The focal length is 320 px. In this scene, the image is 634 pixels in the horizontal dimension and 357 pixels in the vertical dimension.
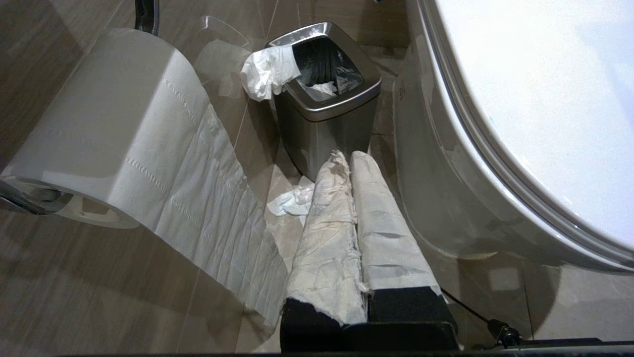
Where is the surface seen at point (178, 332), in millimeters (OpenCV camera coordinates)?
(-183, 195, 415)

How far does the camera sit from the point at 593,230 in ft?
0.98

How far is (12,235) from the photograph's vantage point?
0.19m

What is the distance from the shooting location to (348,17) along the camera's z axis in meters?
1.01

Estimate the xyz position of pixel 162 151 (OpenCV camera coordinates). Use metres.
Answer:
(-0.086, -0.017, 0.176)

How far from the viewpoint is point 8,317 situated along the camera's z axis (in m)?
0.20

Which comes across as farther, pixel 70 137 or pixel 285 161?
pixel 285 161

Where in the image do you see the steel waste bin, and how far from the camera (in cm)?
(324,106), 58.6 cm

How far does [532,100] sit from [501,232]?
0.16 metres

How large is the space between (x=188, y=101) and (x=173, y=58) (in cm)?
2.6

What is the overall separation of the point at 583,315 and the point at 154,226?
845 mm

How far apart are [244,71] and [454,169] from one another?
383mm

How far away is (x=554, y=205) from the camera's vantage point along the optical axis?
31.3cm

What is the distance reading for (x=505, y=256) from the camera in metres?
0.72

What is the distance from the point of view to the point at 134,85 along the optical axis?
0.17 meters

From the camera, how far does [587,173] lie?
0.32 meters

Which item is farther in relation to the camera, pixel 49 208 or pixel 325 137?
pixel 325 137

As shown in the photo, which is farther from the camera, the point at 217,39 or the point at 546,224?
the point at 217,39
